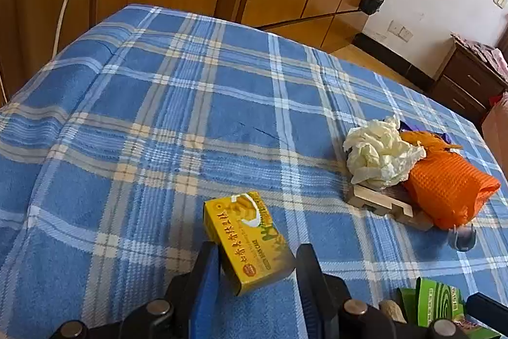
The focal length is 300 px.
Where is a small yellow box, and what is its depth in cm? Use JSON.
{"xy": [258, 257], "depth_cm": 11.6}
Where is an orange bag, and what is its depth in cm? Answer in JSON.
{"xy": [449, 189], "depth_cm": 18.6}
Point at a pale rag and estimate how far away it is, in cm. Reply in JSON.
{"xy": [382, 159], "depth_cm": 18.2}
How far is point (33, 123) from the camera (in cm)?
15.9
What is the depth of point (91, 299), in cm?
11.3
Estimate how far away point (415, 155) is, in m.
0.183
